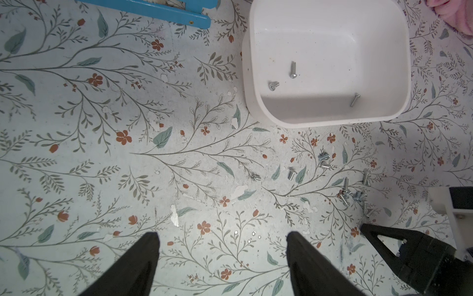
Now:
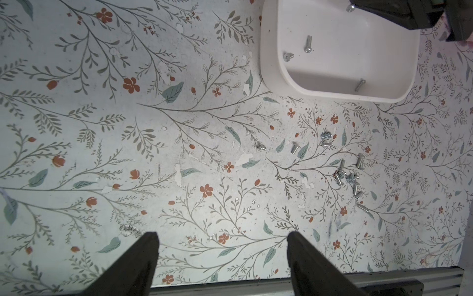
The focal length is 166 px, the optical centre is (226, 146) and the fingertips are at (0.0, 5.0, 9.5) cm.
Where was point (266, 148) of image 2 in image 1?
[260, 178]
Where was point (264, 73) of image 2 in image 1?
[250, 105]
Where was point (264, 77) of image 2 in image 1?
[250, 109]
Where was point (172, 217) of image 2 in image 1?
[172, 257]
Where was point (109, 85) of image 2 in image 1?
[103, 141]
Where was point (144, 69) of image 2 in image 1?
[134, 121]
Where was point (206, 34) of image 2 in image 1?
[190, 79]
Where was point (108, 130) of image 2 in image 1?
[105, 182]
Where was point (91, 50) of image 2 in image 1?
[85, 112]
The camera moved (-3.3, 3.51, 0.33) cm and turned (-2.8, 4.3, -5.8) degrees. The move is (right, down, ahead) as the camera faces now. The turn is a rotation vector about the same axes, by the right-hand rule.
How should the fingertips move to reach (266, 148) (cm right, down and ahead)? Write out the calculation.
In image 1: (260, 178)
Lens distortion: small, but non-square pixels can throw off triangulation
Depth by eye ≈ 26.2 cm
Right of the camera = (x - centre x) * depth / focal length = (266 - 226) * 26.2 / 166 = 6.3 cm
Down from the camera = (y - centre y) * depth / focal length = (148 - 146) * 26.2 / 166 = 0.3 cm
Offset = (right, down, depth) - fingertips = (6.3, 0.3, 26.2) - (0.0, 5.0, 9.5) = (6.3, -4.7, 16.7) cm
Would the fingertips close on that exact spot? no
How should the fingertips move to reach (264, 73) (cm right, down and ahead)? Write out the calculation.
In image 1: (250, 105)
Lens distortion: small
Corrected for the turn = (250, 105) rotated by (2.8, -4.3, 5.8) degrees = (242, 99)
Disparity in y = 99 - 73 = 26 px
Pixels from centre = 99 - 146 = -47 px
Depth = (focal length * move down - pixels from centre * move ahead) / disparity = (166 * 3.51 - (-47) * 0.33) / 26 = (582.66 - (-15.51)) / 26 = 598.17 / 26 = 23.0 cm
Right of the camera ≈ 5.3 cm
Down from the camera ≈ -9.6 cm
Offset = (right, down, depth) - fingertips = (5.3, -9.6, 23.0) - (0.0, 5.0, 9.5) = (5.3, -14.6, 13.5) cm
Would the fingertips close on that exact spot? no
